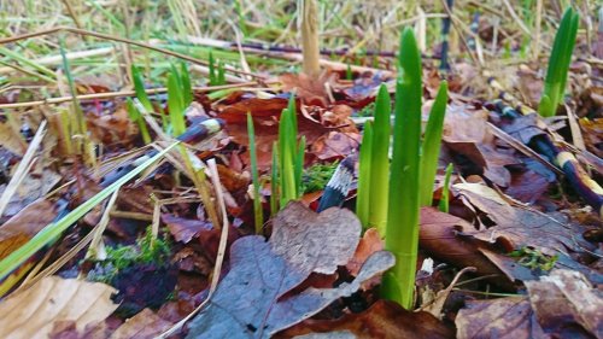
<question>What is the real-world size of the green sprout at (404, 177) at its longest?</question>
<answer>approximately 9.6 cm</answer>
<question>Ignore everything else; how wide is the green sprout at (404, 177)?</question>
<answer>approximately 1.0 cm</answer>
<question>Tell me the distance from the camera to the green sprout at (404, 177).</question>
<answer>approximately 27.7 cm</answer>
